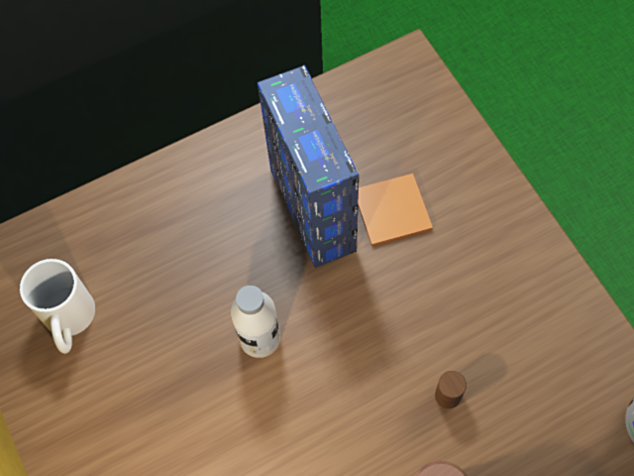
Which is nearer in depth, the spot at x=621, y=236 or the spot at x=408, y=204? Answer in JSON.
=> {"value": "spot at x=408, y=204"}
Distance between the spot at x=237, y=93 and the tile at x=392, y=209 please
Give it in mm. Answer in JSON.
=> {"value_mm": 751}
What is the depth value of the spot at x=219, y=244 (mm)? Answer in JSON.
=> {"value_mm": 1225}
